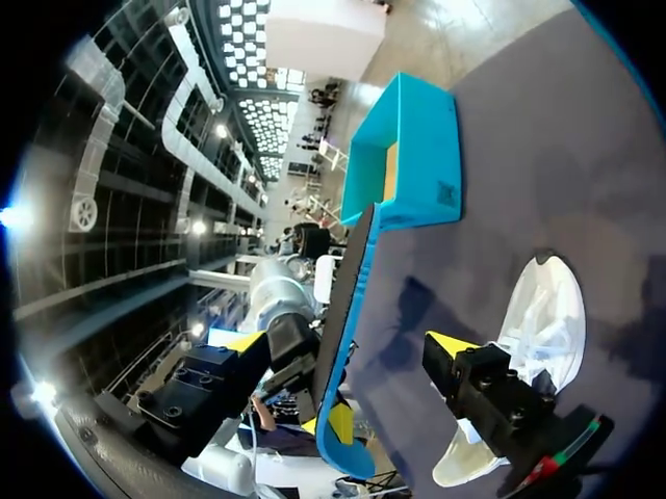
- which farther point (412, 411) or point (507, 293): Point (412, 411).
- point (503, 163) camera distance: 25.6 cm.
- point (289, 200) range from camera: 685.4 cm.
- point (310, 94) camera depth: 569.2 cm.
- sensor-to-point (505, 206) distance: 25.9 cm.
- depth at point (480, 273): 30.1 cm.
